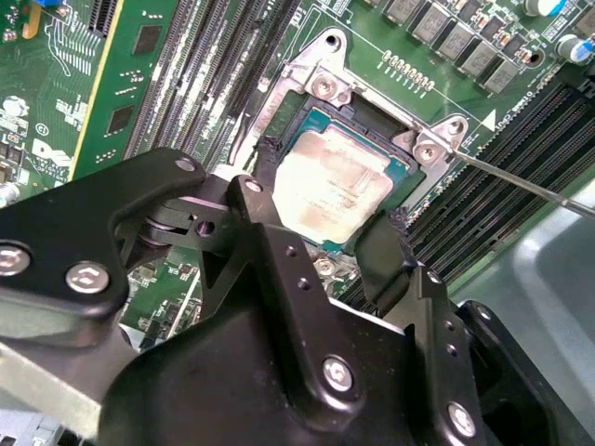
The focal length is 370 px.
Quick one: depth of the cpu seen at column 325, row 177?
14.6 centimeters.
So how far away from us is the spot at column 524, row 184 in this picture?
About 10.7 centimeters.
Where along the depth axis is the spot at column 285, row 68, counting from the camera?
12.6 centimeters from the camera.
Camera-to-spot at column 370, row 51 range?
The spot at column 370, row 51 sits about 12.6 centimeters away.
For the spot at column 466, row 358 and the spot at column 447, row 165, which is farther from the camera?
Probably the spot at column 447, row 165.
